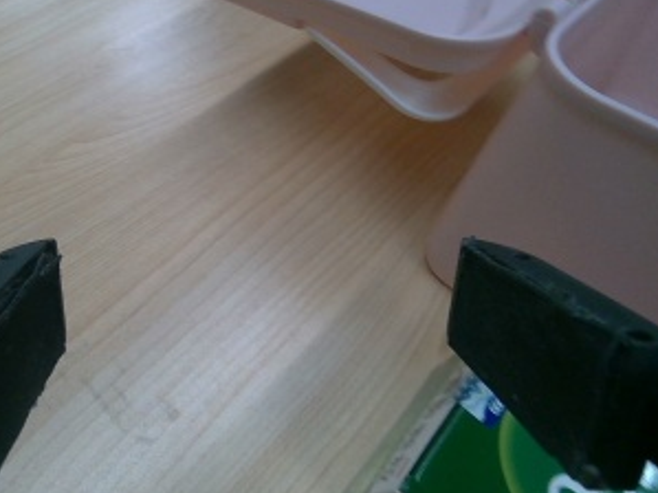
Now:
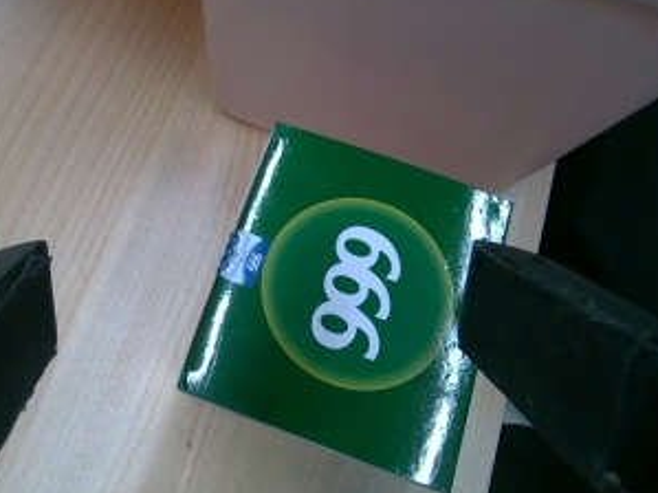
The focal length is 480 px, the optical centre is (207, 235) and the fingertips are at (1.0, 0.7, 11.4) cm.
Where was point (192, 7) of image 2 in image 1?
[420, 175]
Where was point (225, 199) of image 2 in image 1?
[411, 345]
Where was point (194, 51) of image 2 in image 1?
[413, 210]
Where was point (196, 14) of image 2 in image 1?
[424, 182]
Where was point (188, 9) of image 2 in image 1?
[415, 175]
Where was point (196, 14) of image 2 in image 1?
[424, 182]
